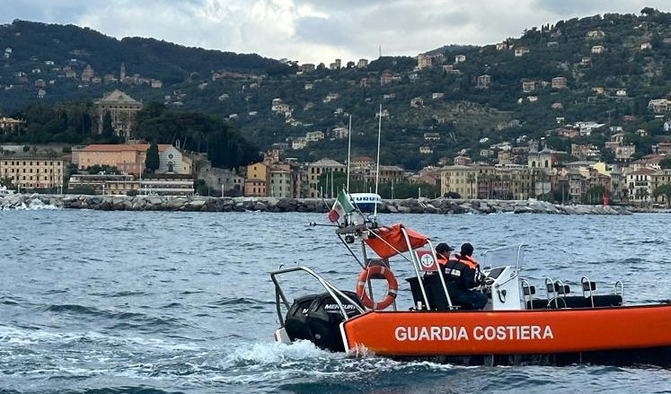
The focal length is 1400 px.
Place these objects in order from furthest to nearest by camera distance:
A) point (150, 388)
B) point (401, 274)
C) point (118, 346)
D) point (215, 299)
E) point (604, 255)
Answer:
point (604, 255), point (401, 274), point (215, 299), point (118, 346), point (150, 388)

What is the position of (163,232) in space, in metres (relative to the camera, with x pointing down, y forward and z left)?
(1.48, 59.55, 7.28)

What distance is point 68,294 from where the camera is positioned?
25293 millimetres

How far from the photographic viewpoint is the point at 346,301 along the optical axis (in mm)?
15897

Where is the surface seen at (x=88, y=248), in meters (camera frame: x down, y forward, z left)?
(1.56, 42.83, 7.49)

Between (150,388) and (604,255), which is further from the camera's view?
(604,255)

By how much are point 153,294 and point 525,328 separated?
11.6 meters

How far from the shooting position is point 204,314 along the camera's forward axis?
22.0 m

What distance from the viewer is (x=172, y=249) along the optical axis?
4307cm

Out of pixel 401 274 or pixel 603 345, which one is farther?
pixel 401 274

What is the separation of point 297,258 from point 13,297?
13.8 m

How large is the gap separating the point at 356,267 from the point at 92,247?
43.4 ft

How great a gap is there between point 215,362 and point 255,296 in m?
8.68

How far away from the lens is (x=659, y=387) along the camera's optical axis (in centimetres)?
1453

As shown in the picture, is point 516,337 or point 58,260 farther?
point 58,260

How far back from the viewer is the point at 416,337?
1521cm

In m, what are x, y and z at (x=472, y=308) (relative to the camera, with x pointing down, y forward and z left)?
(1.24, 15.63, -1.52)

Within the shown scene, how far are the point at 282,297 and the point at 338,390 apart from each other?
86.9 inches

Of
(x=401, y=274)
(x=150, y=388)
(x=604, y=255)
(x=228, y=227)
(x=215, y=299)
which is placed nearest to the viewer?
(x=150, y=388)

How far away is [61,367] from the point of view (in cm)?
1581

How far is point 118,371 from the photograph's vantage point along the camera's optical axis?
15637 mm

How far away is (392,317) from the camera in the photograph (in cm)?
1523

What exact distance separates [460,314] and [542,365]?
3.59 feet
